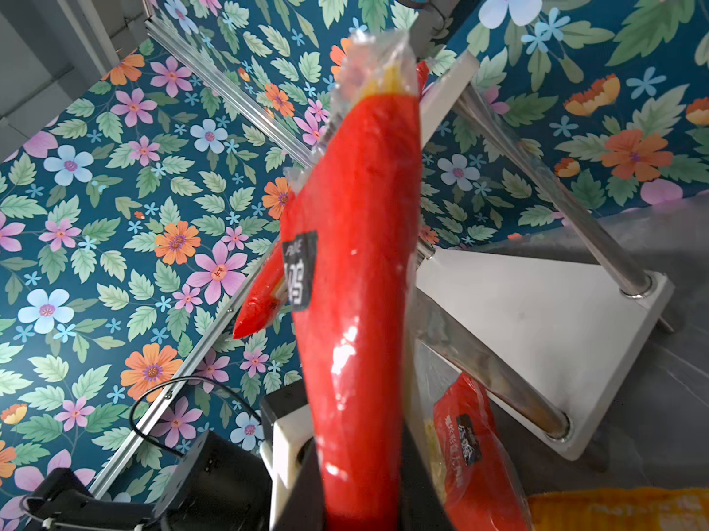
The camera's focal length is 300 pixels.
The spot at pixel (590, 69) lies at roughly 35.0 cm from the camera.
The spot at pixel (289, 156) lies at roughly 86.2 cm from the camera.
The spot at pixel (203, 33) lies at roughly 68.4 cm from the camera.
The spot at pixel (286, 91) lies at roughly 68.6 cm from the camera.
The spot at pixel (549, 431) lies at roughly 28.6 cm from the camera.
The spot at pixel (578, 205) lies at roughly 26.6 cm from the camera.
